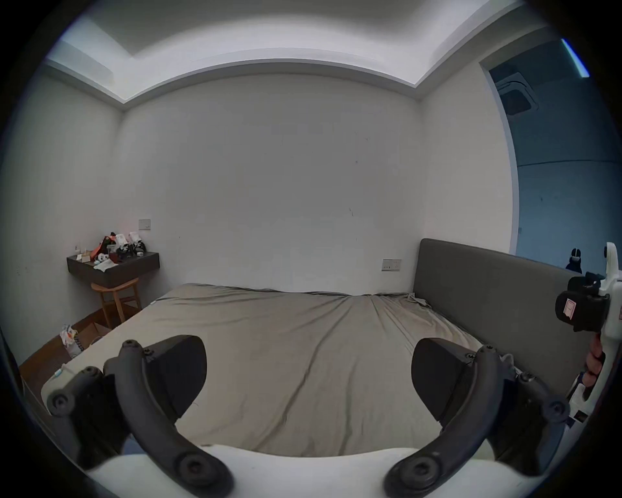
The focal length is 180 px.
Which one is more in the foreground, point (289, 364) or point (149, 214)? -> point (289, 364)
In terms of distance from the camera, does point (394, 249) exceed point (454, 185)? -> Yes.
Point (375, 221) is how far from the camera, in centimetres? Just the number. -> 135.6
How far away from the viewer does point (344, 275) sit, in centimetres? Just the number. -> 140.7
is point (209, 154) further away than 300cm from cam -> No.
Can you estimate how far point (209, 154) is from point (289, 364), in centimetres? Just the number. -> 148.9
